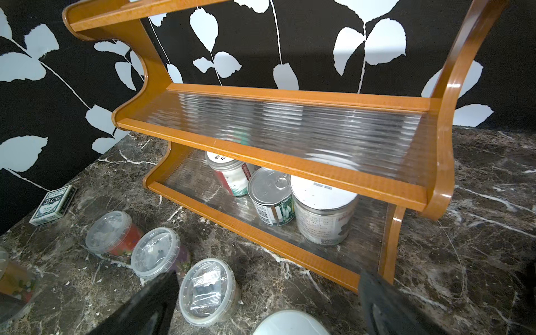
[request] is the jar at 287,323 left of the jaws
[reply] no
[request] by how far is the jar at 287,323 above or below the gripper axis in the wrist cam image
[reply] 9.7 cm down
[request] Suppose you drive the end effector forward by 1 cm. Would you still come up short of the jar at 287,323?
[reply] yes
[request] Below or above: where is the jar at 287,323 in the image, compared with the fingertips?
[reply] below
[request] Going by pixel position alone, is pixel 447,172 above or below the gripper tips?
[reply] above
